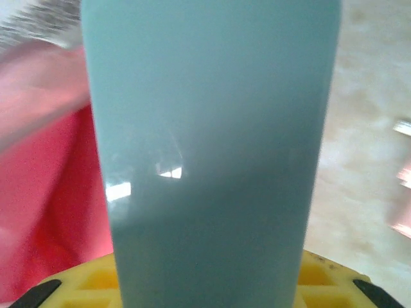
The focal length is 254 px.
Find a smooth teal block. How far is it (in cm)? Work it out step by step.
Location: (213, 128)
Edge pixels: (99, 154), (318, 154)
Span in pixels = 318 - 99 = 219 px
Real span ≈ 4.4 cm
Distance = focal length · real span / span in pixels = 254 · 4.4 / 219 = 5.1 cm
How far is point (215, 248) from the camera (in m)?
0.054
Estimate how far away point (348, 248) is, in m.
0.264
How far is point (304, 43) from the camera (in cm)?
4.5
